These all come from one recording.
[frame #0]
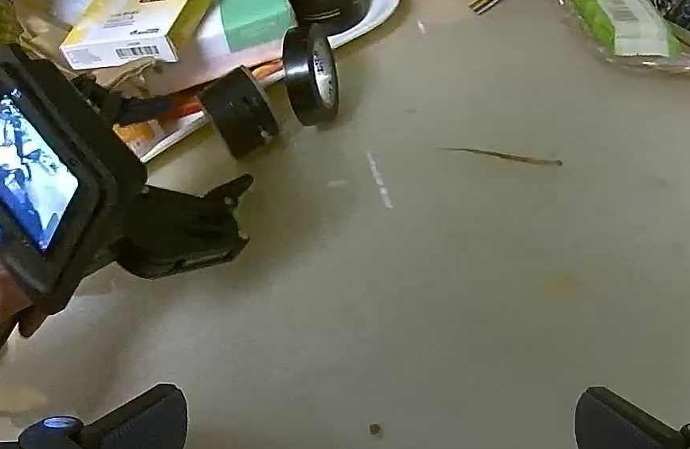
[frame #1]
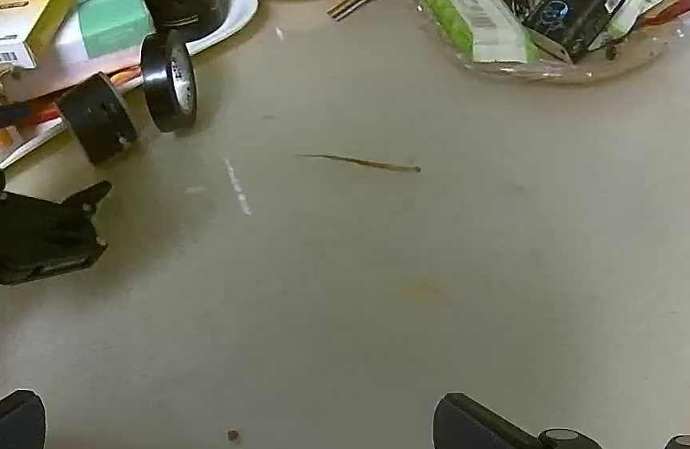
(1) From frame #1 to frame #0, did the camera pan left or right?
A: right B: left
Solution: B
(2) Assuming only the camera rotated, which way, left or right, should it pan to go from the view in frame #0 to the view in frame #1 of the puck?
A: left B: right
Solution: B
